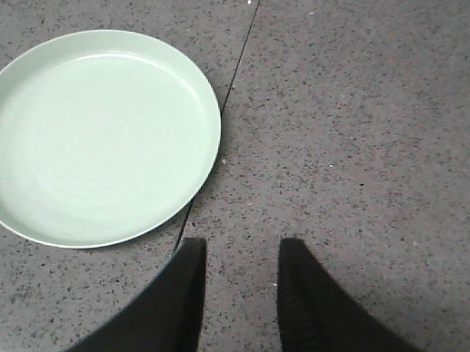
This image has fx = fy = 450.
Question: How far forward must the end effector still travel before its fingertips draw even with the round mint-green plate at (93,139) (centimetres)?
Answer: Projected onto the approach axis, the distance from the fingertips to the round mint-green plate at (93,139) comes to 24.2 centimetres.

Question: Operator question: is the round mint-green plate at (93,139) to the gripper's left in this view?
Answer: yes

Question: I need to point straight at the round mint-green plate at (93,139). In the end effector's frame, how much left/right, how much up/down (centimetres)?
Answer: The in-plane displacement from the gripper axis to the round mint-green plate at (93,139) amounts to 11.9 centimetres to the left and 4.4 centimetres down.

